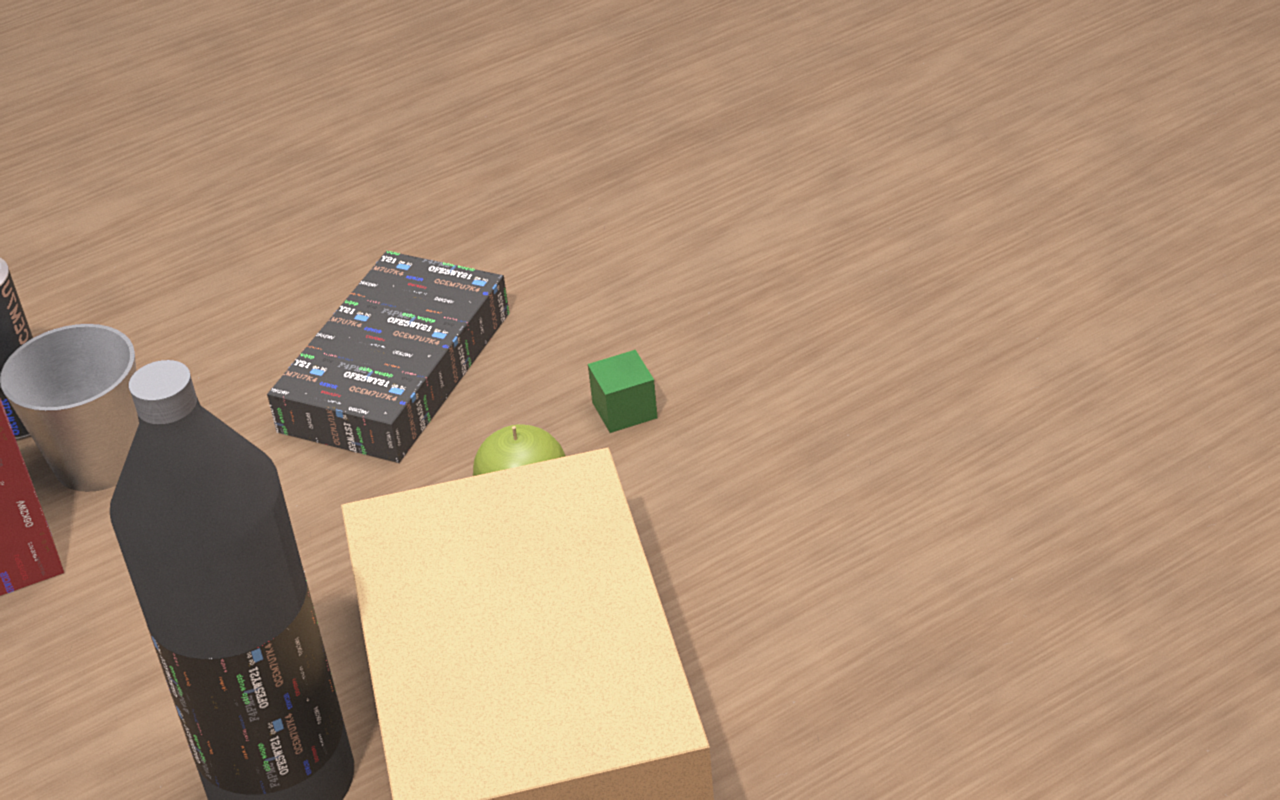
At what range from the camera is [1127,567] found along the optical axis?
4.136 feet

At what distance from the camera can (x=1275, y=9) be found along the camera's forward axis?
1746 millimetres

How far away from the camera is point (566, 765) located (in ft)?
3.517

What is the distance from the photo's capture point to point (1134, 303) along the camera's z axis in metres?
1.457

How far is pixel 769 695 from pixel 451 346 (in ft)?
1.224

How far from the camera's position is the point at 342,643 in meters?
1.262

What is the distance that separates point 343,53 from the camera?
180.7cm

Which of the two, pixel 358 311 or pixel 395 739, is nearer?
pixel 395 739

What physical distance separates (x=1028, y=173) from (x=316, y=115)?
2.004 feet

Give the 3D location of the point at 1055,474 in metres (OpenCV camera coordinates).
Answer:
(0.277, 0.050, 1.329)

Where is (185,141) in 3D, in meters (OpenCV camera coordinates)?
(-0.391, -0.222, 1.716)

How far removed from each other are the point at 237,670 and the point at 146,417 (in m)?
0.159

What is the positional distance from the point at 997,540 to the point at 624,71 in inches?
25.39

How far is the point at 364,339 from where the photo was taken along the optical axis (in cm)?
143.1

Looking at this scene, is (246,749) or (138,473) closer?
(138,473)

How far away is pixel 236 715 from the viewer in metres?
1.080

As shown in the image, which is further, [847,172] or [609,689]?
[847,172]
